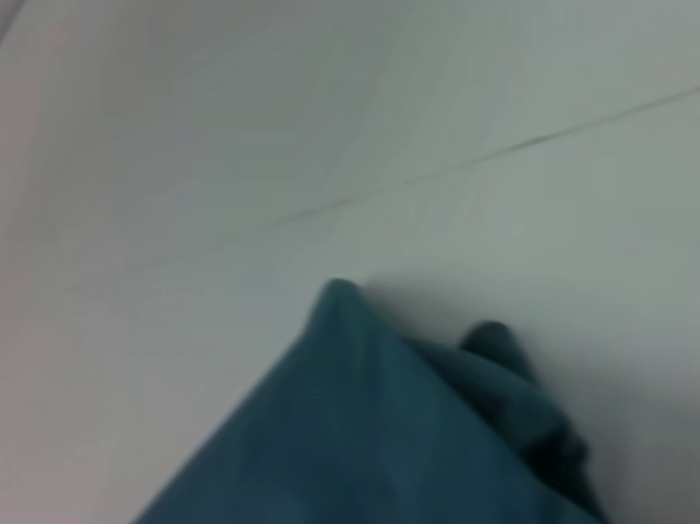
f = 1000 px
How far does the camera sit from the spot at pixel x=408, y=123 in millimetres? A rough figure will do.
495

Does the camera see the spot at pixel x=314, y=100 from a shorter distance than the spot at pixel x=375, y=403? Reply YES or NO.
NO

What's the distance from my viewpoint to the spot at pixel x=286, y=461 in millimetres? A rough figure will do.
405

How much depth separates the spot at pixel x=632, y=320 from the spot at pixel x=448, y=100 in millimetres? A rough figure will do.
145

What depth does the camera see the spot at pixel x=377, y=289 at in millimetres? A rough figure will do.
439

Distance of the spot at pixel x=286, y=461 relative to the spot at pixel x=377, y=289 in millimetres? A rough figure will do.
83

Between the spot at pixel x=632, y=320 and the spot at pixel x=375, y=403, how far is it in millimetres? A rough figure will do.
106

